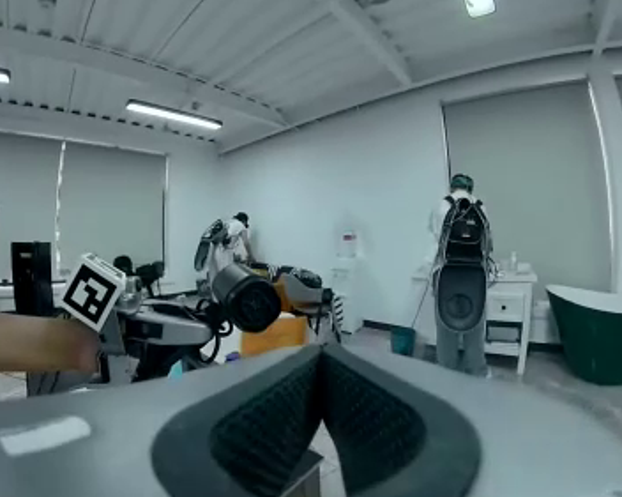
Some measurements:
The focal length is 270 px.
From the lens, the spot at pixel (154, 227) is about 4.34 metres away.
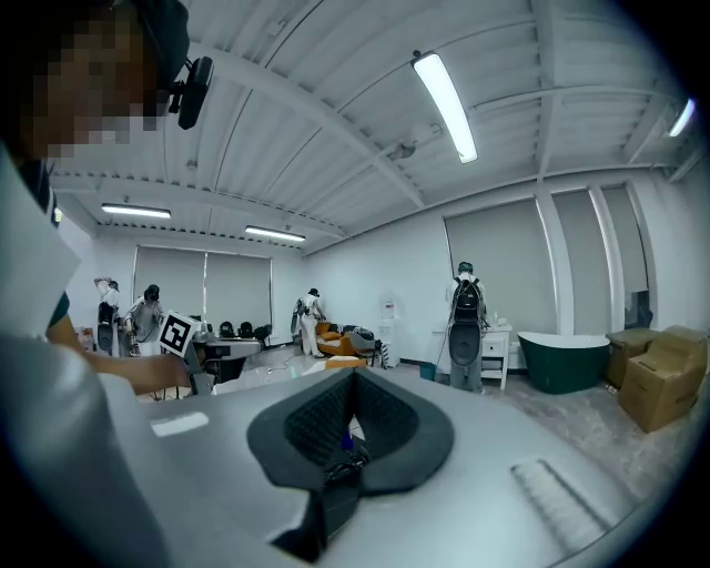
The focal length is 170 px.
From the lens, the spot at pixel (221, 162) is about 1.45 metres away.
